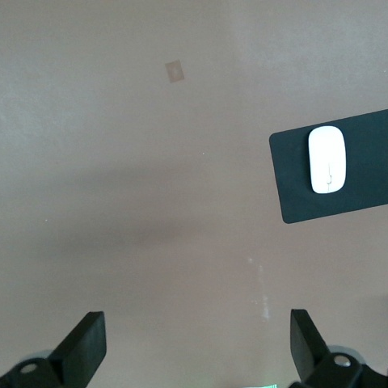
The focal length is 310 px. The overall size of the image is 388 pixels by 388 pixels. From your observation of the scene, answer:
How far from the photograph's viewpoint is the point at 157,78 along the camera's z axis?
0.501 m

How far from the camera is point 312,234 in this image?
549 millimetres

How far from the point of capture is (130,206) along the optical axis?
0.563 m

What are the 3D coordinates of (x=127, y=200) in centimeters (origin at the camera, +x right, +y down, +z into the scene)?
(-11.6, 1.2, 56.1)

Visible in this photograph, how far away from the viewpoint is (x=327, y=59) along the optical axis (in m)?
0.472

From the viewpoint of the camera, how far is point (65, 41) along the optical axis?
0.496 meters

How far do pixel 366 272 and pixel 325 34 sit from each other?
0.419 m

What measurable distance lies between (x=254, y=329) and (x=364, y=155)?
0.385m

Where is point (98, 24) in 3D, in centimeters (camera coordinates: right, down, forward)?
(-14.4, -25.6, 48.6)

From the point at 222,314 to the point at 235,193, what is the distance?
0.242 m

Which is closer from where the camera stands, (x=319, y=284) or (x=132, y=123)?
(x=132, y=123)

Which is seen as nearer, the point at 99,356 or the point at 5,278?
the point at 99,356

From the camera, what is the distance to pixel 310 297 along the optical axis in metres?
0.578

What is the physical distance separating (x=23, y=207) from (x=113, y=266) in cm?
19.0

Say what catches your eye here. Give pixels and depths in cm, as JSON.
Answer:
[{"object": "mouse", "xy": [327, 159], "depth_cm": 50.1}]

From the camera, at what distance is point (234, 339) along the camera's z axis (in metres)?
0.615

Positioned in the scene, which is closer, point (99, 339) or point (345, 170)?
point (99, 339)

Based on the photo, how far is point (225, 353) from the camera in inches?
24.60
